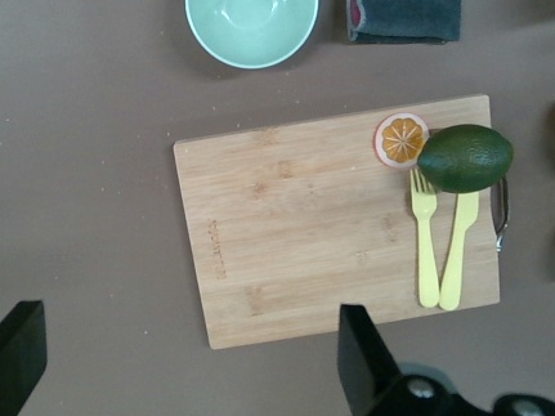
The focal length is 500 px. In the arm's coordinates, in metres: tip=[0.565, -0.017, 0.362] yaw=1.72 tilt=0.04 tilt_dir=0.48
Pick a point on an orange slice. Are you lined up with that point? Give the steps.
Orange slice: at (402, 133)
Spot straight below the gripper: (211, 140)
Error right in the image: about 0.196 m
Error up in the image: about 0.006 m
Image right, in the arm's axes = (cos(yaw), sin(yaw)) = (cos(1.72), sin(1.72)) = (-0.149, 0.989)
Image up, in the arm's axes = (-sin(yaw), cos(yaw)) = (-0.989, -0.149)
Move = error right * image right + error up * image up = 0.196 * (-0.149, 0.989) + 0.006 * (-0.989, -0.149) = (-0.035, 0.193) m
New position = tip + move = (0.565, -0.017) + (-0.035, 0.193) = (0.530, 0.176) m
Length of the move = sqrt((-0.035)^2 + 0.193^2) = 0.196 m
Lined up (within 0.02 m)? 0.196 >= 0.02, so no
